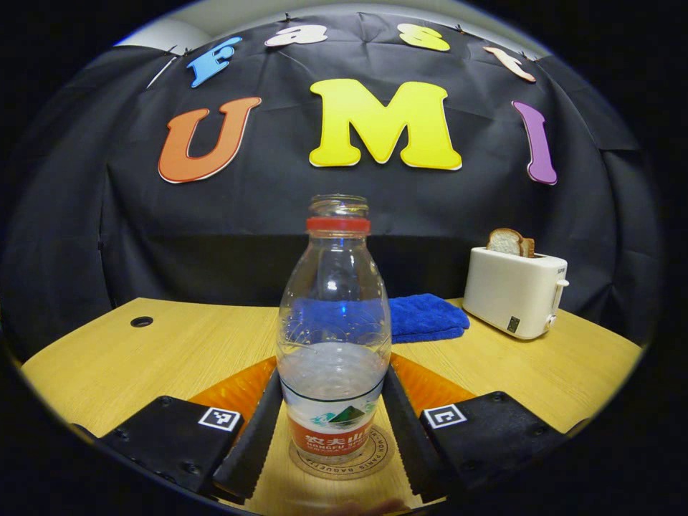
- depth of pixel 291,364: 3.7 inches
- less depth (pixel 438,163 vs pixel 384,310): pixel 384,310
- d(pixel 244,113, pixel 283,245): 15.8 inches
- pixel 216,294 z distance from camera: 18.4 inches
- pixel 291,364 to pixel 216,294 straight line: 18.2 inches
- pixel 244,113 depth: 16.6 inches
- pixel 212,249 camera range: 17.4 inches
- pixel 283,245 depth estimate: 17.7 inches
